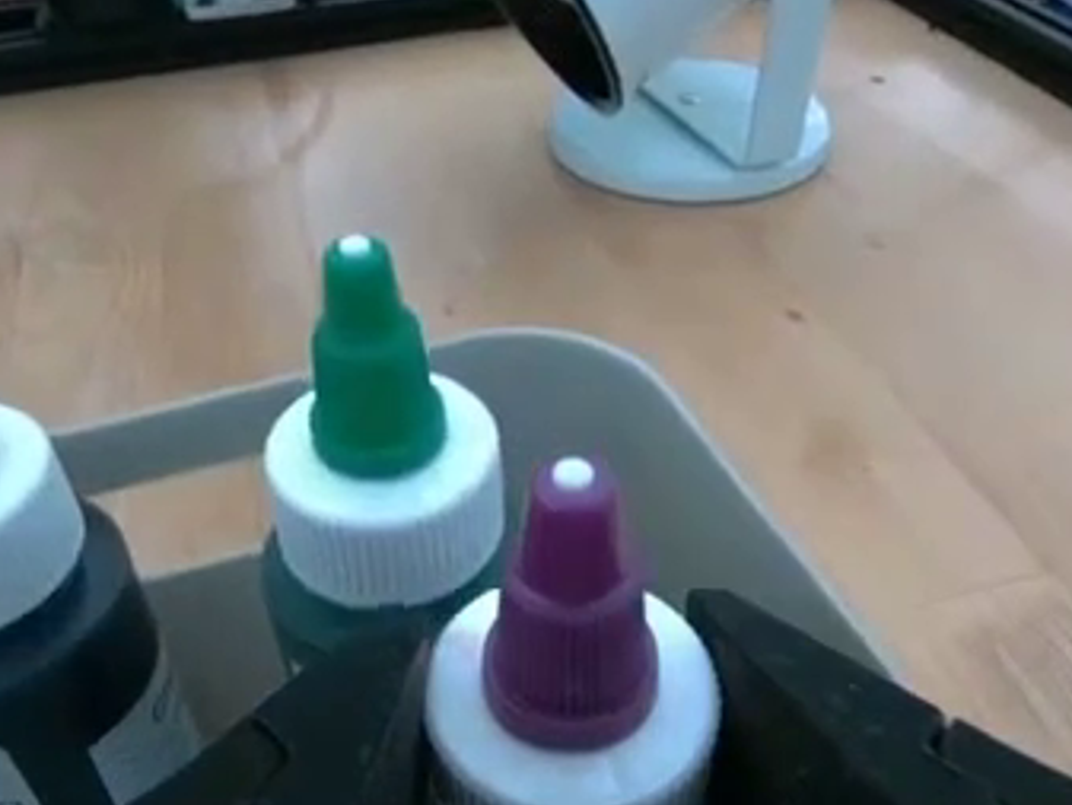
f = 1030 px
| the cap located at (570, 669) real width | 1 centimeter |
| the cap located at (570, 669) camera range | 8 centimeters |
